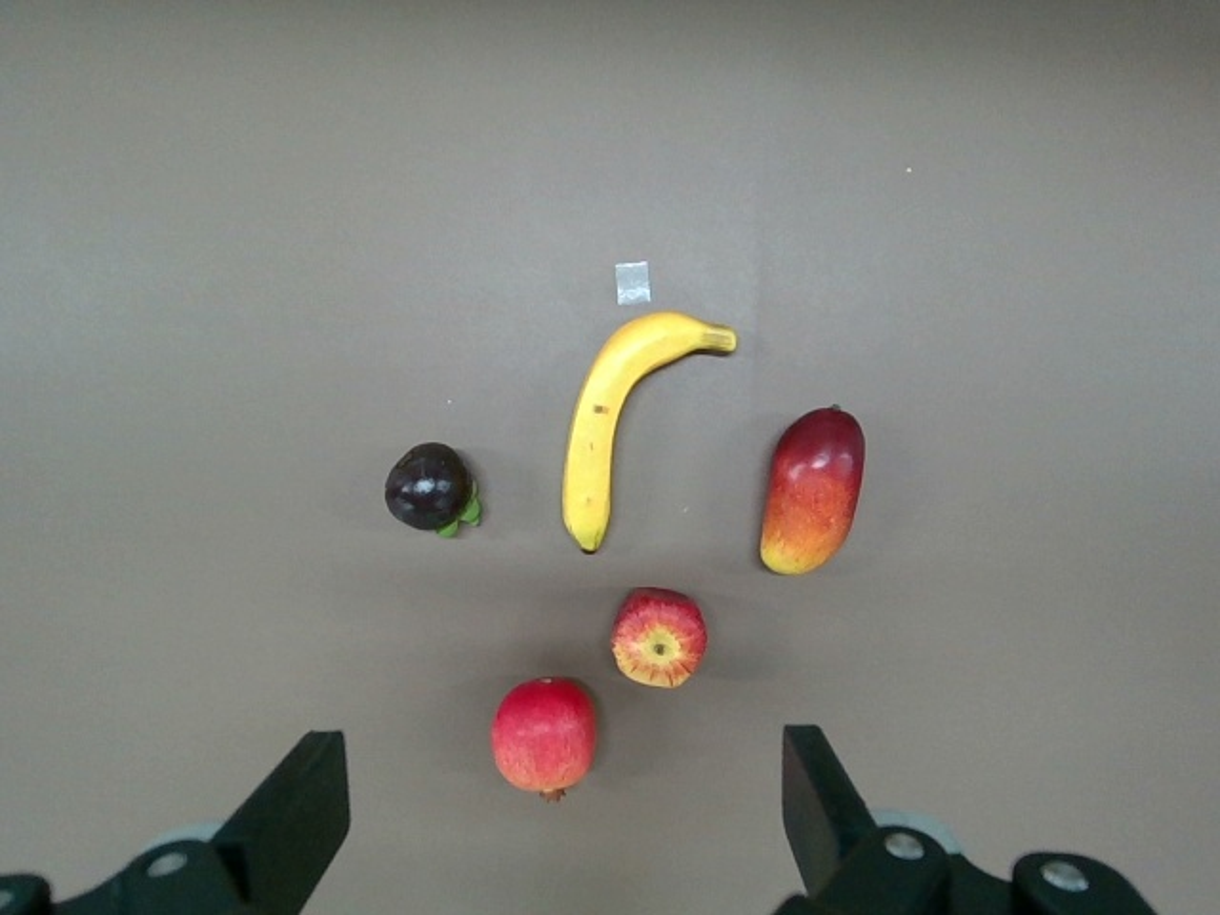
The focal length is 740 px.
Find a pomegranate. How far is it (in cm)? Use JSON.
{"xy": [544, 736], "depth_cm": 50.7}
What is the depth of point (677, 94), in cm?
53.4
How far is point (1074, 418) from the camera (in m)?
0.542
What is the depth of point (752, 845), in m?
0.576
